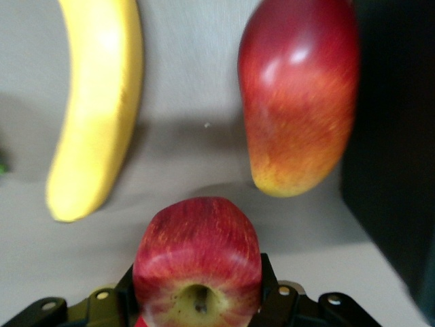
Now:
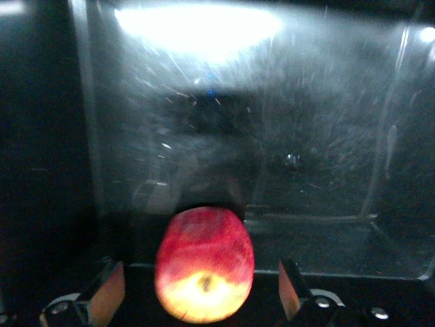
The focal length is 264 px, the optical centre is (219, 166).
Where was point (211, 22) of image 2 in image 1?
out of view
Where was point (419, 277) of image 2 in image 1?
out of view
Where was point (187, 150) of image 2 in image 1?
out of view
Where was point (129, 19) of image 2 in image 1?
out of view
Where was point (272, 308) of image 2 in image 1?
out of view
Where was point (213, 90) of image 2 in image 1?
out of view
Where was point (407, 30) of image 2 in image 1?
out of view
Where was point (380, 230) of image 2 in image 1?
out of view
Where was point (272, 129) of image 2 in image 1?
out of view
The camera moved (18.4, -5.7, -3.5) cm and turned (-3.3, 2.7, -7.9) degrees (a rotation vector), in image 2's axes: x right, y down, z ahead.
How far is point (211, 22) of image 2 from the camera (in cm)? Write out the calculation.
Same point in image 1: out of view, so can't triangulate
Estimated depth ~ 16.9 cm
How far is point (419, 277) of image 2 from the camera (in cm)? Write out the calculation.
Same point in image 1: out of view, so can't triangulate
Estimated depth ~ 24.8 cm
